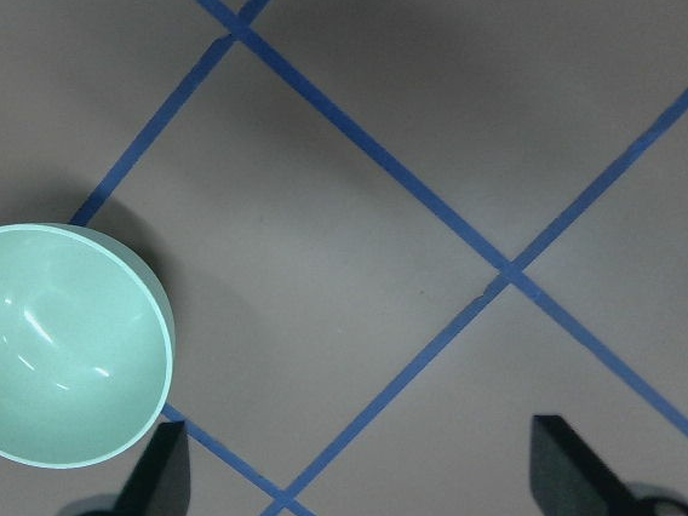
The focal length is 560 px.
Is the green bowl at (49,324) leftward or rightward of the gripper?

left

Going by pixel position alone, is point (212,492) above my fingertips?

no

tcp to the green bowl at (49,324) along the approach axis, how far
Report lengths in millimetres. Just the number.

209

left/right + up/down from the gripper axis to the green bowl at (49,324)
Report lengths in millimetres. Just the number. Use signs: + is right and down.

(-189, 29)

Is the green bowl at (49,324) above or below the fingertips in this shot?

above

